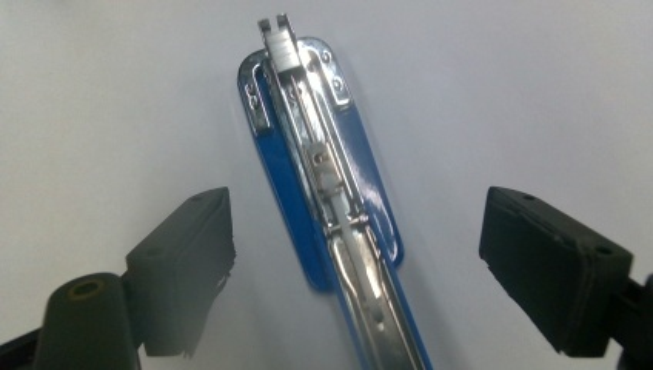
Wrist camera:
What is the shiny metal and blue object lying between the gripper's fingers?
It is a stapler, opened out so that its metal inside shows.
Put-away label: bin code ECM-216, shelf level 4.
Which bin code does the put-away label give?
The bin code on the label is ECM-216.
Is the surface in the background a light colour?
Yes, the surface is a pale greyish white.
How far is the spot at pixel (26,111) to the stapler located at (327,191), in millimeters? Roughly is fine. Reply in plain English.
roughly 190 millimetres
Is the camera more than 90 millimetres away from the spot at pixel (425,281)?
Yes
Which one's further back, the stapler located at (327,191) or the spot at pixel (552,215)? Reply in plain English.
I think the stapler located at (327,191).
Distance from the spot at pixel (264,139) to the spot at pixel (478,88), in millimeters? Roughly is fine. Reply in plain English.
approx 122 millimetres
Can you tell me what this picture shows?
An opened blue and silver stapler lies on a plain pale surface, with the dark fingers of a gripper on either side of it.
